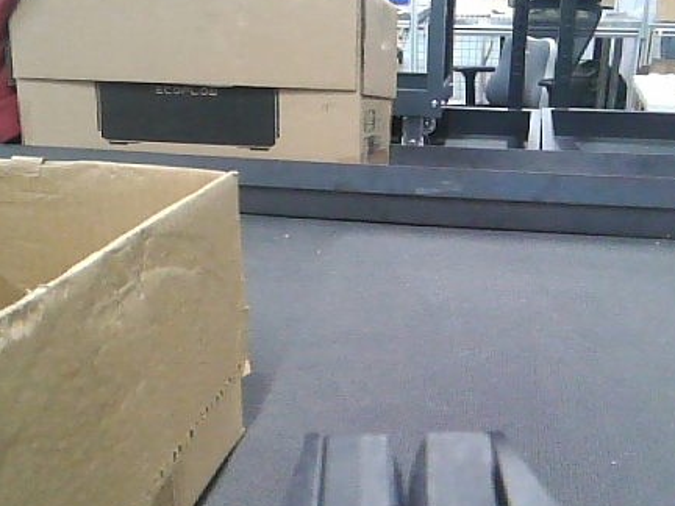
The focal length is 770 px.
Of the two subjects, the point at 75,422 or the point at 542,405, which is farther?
the point at 542,405

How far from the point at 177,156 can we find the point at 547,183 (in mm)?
485

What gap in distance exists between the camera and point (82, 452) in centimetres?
33.2

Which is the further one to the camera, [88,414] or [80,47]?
[80,47]

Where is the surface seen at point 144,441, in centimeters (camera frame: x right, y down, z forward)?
(-9.5, 9.3, 38.8)

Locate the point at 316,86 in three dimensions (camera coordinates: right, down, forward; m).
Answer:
(-0.026, -0.213, 1.000)

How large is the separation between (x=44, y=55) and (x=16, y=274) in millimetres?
578

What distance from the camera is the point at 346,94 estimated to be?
997 millimetres

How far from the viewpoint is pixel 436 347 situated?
2.198 feet

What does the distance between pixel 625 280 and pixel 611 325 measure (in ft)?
0.393

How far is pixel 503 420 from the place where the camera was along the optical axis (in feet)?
1.824

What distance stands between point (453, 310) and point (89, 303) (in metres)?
0.467

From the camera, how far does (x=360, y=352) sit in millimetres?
666

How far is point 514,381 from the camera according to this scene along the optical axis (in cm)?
60.8

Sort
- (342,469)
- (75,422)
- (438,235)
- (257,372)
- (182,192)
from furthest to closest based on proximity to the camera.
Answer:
(438,235)
(257,372)
(182,192)
(75,422)
(342,469)

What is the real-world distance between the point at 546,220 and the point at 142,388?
0.661 meters

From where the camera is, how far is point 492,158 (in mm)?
1136

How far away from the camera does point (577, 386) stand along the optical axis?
599 millimetres

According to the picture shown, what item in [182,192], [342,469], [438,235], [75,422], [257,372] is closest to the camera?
[342,469]

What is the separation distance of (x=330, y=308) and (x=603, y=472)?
0.331m

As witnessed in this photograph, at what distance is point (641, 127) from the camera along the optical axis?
1619 millimetres

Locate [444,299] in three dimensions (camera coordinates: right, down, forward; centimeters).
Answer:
(10.7, 4.6, 76.7)
